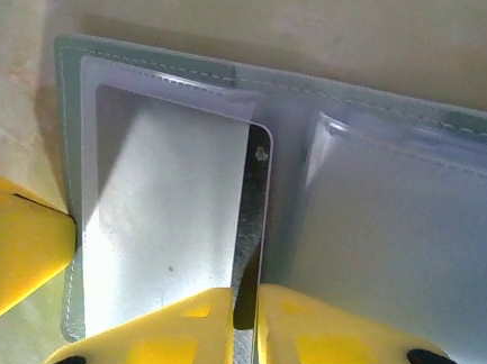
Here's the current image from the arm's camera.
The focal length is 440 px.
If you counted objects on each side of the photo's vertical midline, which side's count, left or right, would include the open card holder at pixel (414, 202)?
Right

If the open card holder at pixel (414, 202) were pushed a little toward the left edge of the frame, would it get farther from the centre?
No

